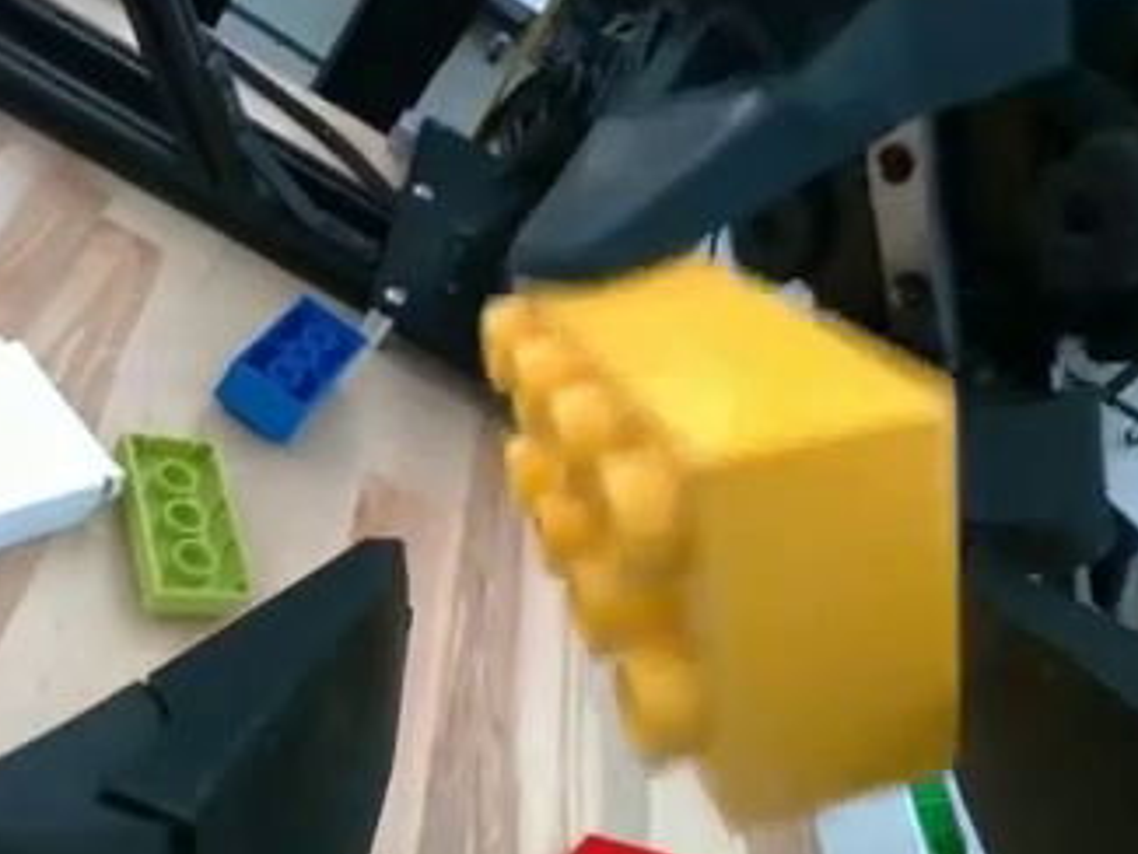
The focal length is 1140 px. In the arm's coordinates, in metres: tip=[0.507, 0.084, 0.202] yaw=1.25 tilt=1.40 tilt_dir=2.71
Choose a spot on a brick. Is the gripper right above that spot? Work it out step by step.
Brick: pixel (754, 519)
Spot straight below the gripper: below the image
Offset right in the image ≈ -0.012 m
Offset up in the image ≈ -0.023 m (measured in the arm's xy plane; from this camera angle, the point appears above the landing spot)
Image right, in the arm's axes = (cos(yaw), sin(yaw)) = (cos(1.25), sin(1.25)) = (0.315, 0.949)
Image up, in the arm's axes = (-sin(yaw), cos(yaw)) = (-0.949, 0.315)
Move = offset right · image right + offset up · image up = -0.012 · (0.315, 0.949) + (-0.023) · (-0.949, 0.315) = (0.018, -0.019) m
New position = tip + move = (0.507, 0.084) + (0.018, -0.019) = (0.525, 0.065) m
Length of the move = √(0.018² + (-0.019)²) = 0.026 m
Lined up (within 0.02 m)? 0.026 ≥ 0.02, so no
